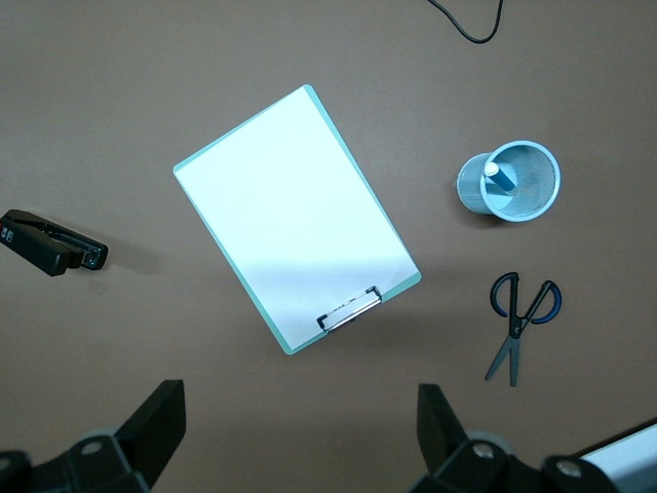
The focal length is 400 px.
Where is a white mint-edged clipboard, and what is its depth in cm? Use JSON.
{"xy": [279, 190], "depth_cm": 54.3}
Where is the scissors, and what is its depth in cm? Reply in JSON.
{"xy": [509, 348], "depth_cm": 55.6}
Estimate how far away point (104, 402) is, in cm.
58.4
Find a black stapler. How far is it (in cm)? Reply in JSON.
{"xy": [51, 247], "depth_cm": 47.9}
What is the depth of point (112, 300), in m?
0.568
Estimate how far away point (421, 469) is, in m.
0.581
